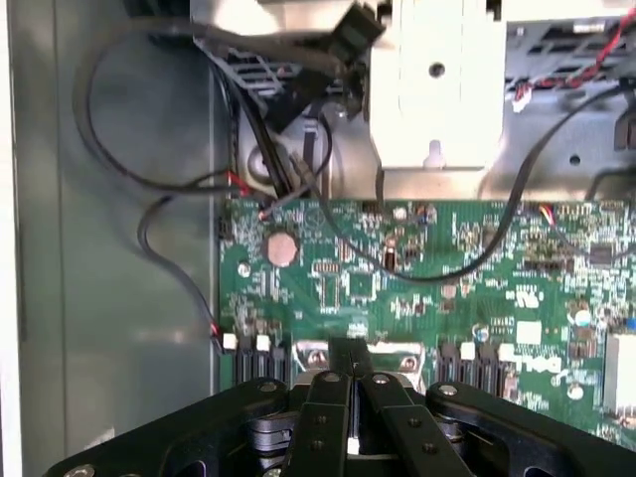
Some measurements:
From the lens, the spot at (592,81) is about 21.1 cm away.
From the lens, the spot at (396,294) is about 23.4 cm away.
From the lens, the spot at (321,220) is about 23.9 cm away.
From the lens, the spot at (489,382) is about 22.5 cm away.
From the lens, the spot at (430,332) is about 23.2 cm away.
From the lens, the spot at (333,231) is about 23.7 cm away.
